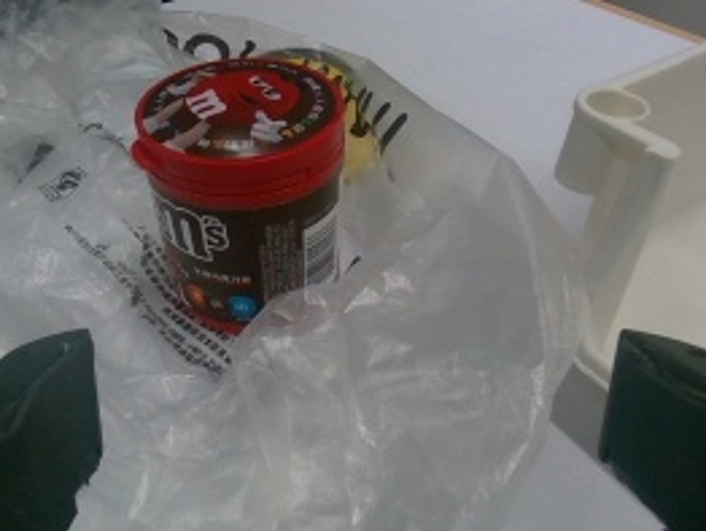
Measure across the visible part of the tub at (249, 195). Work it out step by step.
Actual size ≈ 6.0 cm
Edge pixels: (158, 217), (343, 158)
Size in the image = √((343 − 158)² + (217 − 158)²) = 194 px
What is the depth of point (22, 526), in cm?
7.0
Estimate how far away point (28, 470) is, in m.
0.07
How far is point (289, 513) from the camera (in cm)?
14.7
